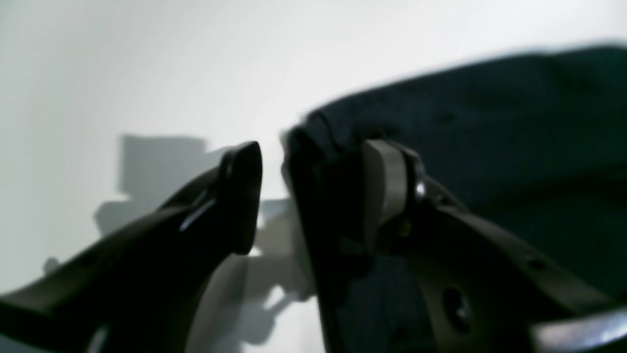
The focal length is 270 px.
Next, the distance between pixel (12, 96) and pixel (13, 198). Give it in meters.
Around 0.06 meters, point to point.

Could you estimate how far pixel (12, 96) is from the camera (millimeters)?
The camera is 158 millimeters from pixel (12, 96).

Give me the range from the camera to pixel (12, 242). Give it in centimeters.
That's 15 centimeters.

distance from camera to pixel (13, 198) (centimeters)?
Depth: 16 centimeters.

